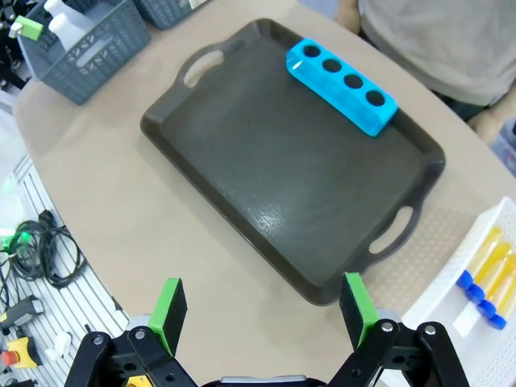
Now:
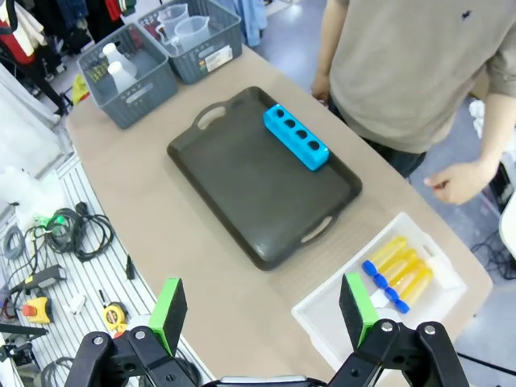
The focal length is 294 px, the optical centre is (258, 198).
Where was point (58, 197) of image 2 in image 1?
[18, 207]
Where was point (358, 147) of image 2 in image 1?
[424, 99]
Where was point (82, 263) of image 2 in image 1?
[59, 290]
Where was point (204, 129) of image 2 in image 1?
[194, 86]
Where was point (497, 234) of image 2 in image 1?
out of view
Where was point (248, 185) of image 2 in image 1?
[276, 167]
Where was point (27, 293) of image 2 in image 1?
[5, 332]
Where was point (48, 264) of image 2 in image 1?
[22, 295]
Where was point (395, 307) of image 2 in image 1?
[487, 322]
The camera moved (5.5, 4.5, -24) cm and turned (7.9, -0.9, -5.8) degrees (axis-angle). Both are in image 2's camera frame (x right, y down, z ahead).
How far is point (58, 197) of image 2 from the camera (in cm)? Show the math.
In image 1: (18, 207)
Lens distortion: too large to triangulate
Estimated depth ≈ 83.1 cm
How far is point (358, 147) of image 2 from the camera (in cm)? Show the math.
In image 1: (424, 99)
Lens distortion: too large to triangulate
Estimated depth ≈ 66.2 cm
